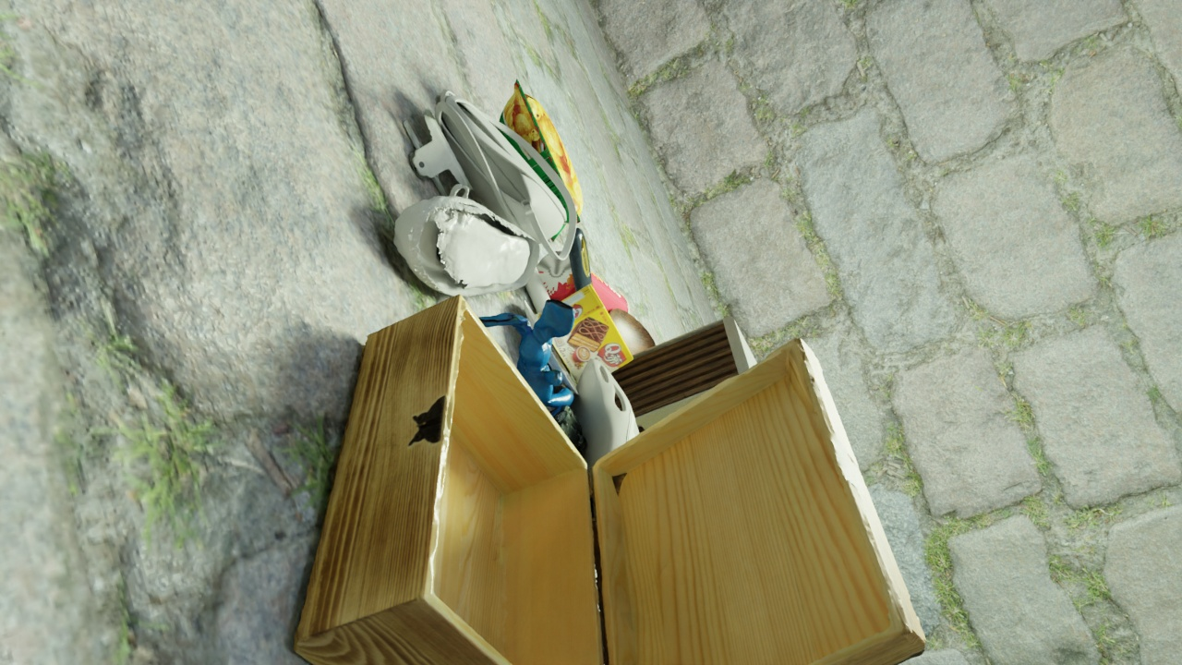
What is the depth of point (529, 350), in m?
0.903
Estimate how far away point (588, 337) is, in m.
1.088
